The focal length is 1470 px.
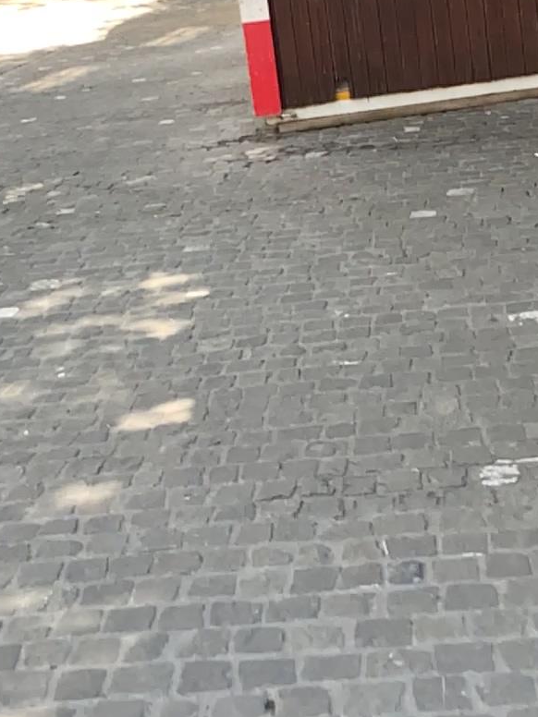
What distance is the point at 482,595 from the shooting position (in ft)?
8.98

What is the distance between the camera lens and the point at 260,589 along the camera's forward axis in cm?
285

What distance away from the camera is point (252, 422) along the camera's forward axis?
12.1ft

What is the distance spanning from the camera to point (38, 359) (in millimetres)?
4437

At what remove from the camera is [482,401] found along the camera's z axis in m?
3.65

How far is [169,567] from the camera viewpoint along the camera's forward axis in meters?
2.97
